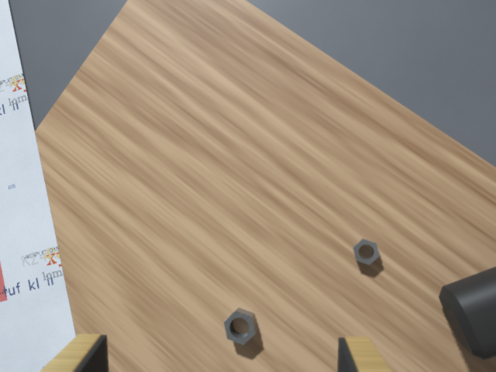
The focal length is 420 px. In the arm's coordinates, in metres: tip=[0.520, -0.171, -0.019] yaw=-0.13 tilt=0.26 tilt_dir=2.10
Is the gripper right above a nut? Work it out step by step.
Nut: pixel (235, 334)
Going straight down, the gripper lands at: (262, 309)
Error right in the picture ~ -0.012 m
Error up in the picture ~ -0.011 m
Picture right, in the arm's axes = (cos(yaw), sin(yaw)) = (cos(-0.13), sin(-0.13)) = (0.992, -0.130)
Picture up, in the arm's axes = (-sin(yaw), cos(yaw)) = (0.130, 0.992)
Move = error right * picture right + error up * picture up = -0.012 * (0.992, -0.130) + (-0.011) * (0.130, 0.992) = (-0.013, -0.009) m
Target = tip + move = (0.520, -0.171) + (-0.013, -0.009) = (0.507, -0.180) m
Distance to move = sqrt((-0.013)**2 + (-0.009)**2) = 0.016 m
Lined up (within 0.02 m)? 0.016 < 0.02, so yes
